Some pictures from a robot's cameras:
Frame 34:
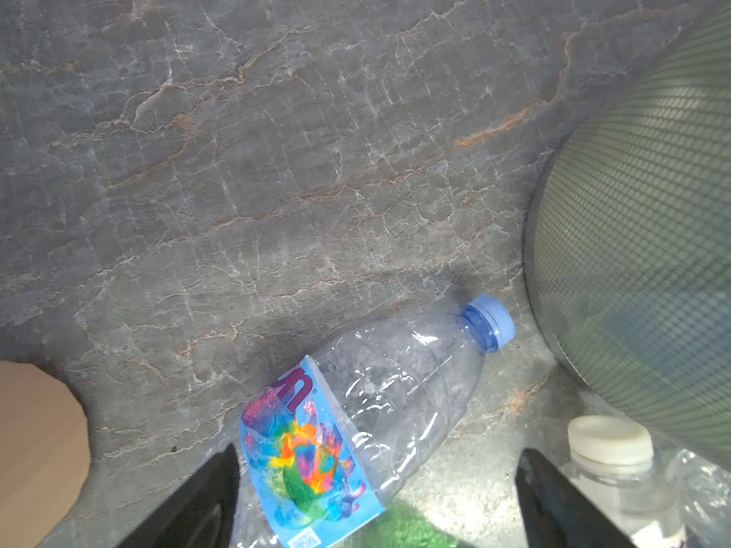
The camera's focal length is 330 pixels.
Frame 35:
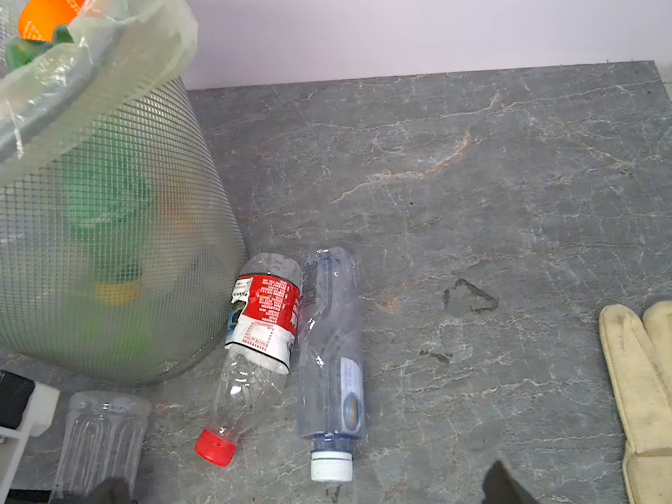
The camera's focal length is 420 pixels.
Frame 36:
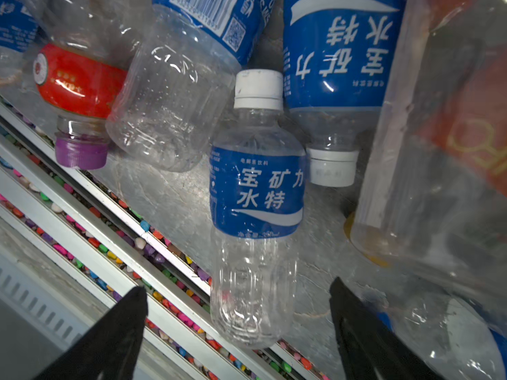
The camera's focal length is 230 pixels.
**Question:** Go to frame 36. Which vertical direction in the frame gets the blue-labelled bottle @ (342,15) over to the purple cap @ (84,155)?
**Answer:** Down

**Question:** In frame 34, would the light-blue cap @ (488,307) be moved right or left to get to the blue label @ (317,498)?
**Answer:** Left

